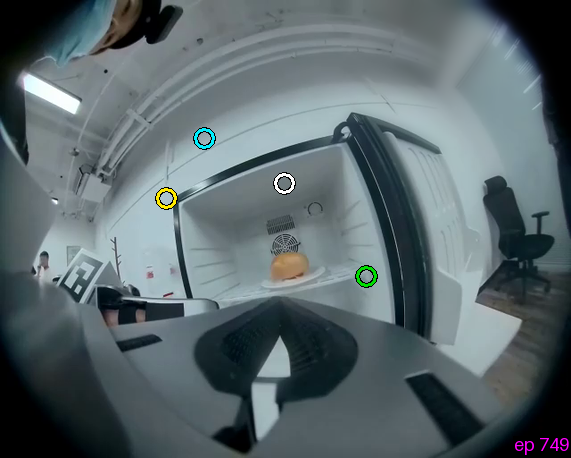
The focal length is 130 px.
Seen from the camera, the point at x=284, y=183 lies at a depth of 29.8 centimetres.
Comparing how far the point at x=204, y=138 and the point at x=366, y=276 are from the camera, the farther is the point at x=204, y=138.
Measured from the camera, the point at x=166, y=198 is 111.0 centimetres away.
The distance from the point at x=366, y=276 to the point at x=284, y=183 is 27.6 centimetres.
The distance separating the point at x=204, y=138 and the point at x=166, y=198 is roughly 73.4 centimetres.
